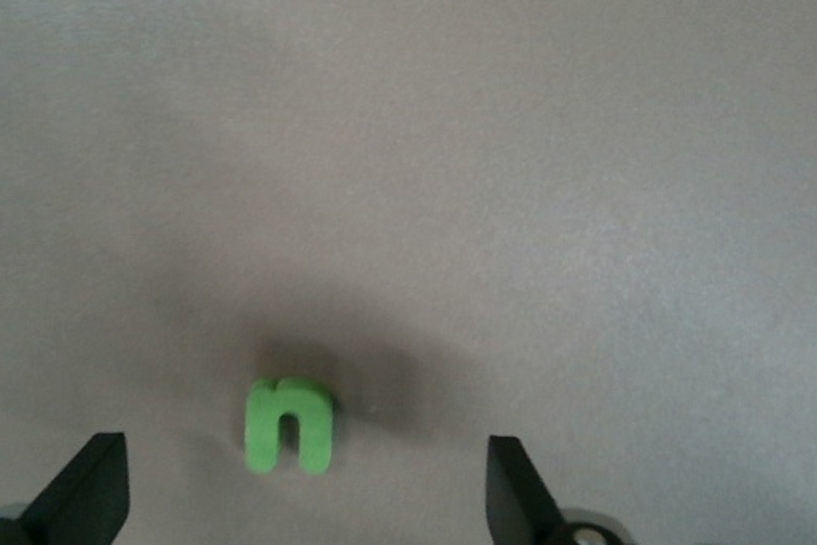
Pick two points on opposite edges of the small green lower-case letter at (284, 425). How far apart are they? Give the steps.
True span: about 2.3 cm
Edge pixels: (246, 425), (332, 425)
Apparent span = 332 - 246 = 86 px
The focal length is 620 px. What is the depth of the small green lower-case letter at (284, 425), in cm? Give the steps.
Depth = focal length * true span / apparent span = 620 * 2.3 / 86 = 16.6 cm
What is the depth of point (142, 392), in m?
0.17
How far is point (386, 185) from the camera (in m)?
0.16
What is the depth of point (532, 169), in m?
0.16
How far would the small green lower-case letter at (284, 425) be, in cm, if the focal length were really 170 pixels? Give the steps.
Depth = focal length * true span / apparent span = 170 * 2.3 / 86 = 4.5 cm
